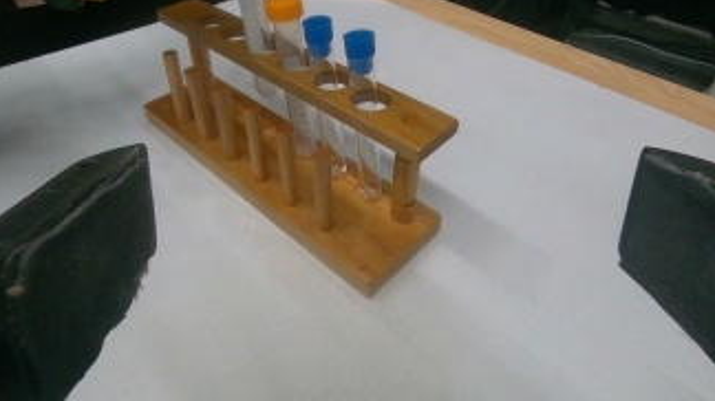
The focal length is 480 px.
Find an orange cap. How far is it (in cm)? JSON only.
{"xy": [283, 3], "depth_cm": 26.8}
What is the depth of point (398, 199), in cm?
27.5
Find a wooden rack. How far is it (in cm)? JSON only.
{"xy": [363, 234], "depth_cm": 27.8}
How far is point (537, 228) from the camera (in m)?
0.300
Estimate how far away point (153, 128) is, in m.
0.384
